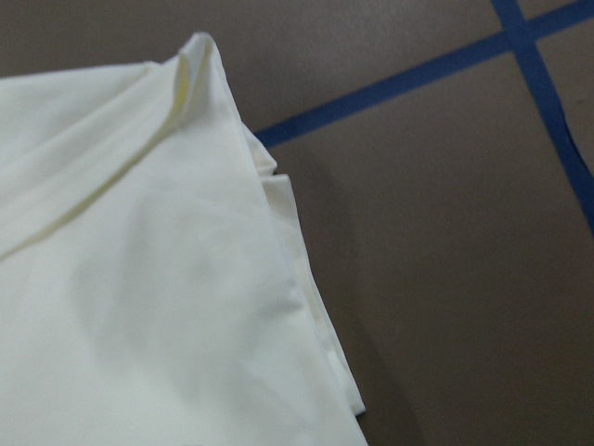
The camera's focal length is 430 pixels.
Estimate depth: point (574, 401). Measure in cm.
18
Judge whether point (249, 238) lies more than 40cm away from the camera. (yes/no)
no
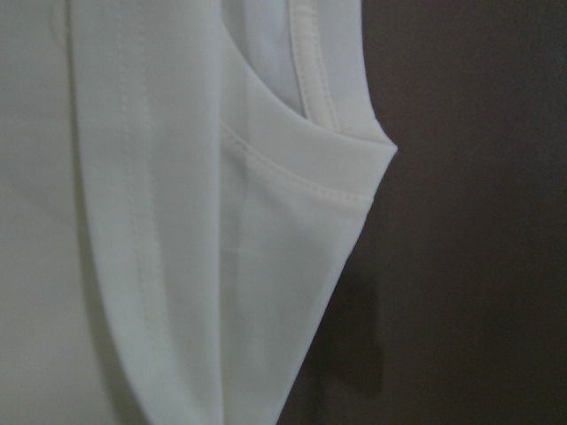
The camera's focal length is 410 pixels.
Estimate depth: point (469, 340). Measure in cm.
18
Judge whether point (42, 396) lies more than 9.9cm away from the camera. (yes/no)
yes
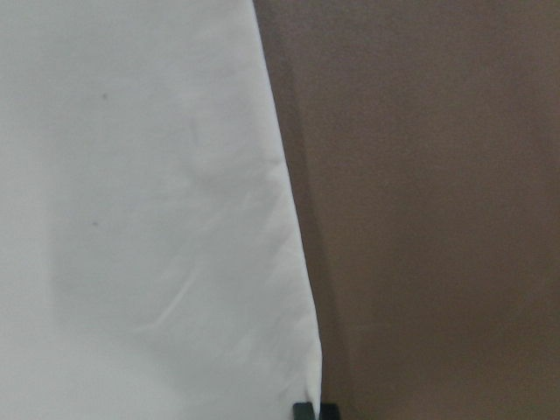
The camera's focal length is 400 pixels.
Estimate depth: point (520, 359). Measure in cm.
16
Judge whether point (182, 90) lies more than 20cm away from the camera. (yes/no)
no
